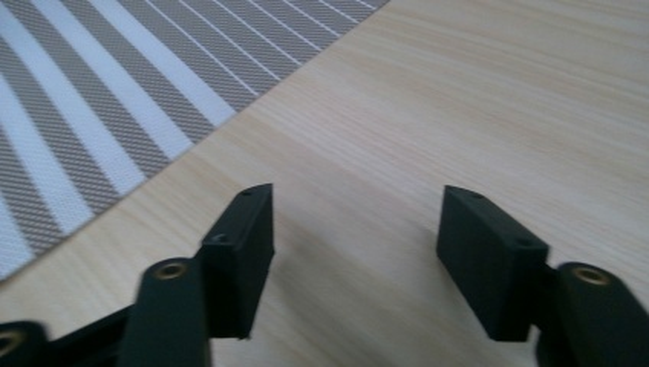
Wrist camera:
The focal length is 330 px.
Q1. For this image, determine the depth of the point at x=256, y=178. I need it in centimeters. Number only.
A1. 13

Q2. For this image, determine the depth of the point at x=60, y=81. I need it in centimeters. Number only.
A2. 16

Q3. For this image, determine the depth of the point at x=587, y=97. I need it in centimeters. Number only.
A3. 13

